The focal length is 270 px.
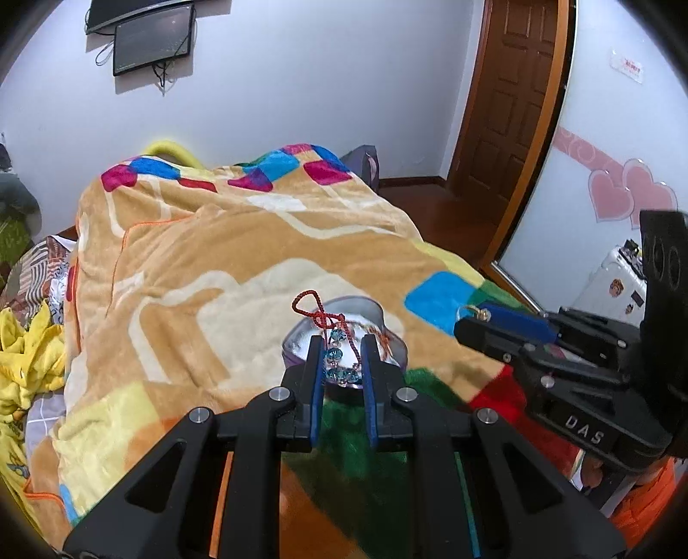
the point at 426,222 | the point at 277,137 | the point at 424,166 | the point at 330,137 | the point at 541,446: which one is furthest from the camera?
the point at 424,166

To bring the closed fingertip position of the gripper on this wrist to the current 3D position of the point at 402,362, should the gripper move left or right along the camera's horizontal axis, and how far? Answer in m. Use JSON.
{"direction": "right", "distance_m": 0.044}

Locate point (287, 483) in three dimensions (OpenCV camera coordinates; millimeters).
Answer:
(-37, 134, 130)

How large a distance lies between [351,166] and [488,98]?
3.899 ft

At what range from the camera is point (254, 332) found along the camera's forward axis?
9.59 inches

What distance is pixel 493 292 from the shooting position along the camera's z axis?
320 millimetres

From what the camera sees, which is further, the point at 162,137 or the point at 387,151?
the point at 387,151

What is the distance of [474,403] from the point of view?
0.629 ft

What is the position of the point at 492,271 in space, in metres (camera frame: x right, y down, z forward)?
(0.746, -0.027, 1.191)

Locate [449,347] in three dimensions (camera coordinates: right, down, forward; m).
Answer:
(0.103, 0.069, 0.238)

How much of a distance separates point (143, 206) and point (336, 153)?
4.321 feet

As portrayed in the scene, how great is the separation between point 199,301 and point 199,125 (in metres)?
1.23

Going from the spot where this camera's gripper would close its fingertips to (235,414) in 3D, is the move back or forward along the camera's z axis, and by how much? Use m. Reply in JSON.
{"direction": "back", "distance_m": 0.059}

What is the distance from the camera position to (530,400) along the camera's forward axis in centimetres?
8.0

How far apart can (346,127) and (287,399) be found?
1.64m

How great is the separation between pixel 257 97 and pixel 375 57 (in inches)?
28.66

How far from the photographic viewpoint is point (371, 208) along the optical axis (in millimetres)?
607

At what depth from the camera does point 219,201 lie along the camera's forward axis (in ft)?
1.54

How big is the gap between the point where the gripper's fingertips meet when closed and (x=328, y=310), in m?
0.12

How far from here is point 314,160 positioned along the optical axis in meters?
0.69

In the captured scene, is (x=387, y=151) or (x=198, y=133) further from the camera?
(x=387, y=151)

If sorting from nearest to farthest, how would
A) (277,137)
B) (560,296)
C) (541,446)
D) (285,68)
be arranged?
(541,446), (560,296), (285,68), (277,137)

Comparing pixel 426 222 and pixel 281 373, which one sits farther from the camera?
pixel 426 222

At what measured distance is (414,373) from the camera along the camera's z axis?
21.1 centimetres

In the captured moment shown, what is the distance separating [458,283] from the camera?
319 millimetres

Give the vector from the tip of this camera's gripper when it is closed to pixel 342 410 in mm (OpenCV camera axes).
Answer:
(-2, 71, 60)

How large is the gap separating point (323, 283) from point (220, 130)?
124.8 cm
